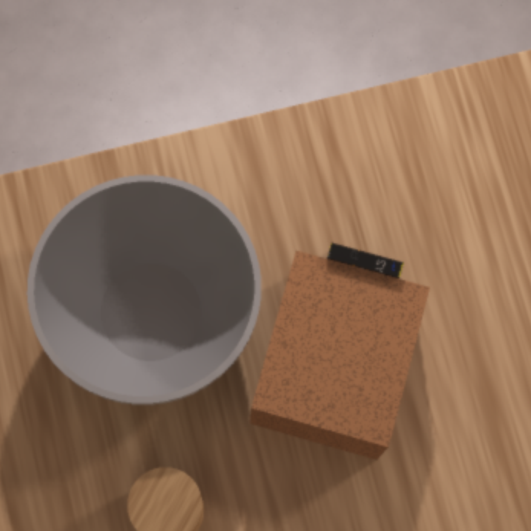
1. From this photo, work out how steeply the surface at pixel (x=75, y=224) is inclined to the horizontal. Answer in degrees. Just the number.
77
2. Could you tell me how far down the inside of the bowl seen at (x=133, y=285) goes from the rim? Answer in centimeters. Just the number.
7.3
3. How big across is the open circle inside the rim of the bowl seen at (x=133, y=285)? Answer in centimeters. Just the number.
13.6
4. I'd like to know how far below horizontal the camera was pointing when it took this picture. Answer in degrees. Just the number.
76
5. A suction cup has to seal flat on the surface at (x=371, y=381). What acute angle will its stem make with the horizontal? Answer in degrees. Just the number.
90
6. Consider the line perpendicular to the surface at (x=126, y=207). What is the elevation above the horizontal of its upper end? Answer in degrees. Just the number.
21
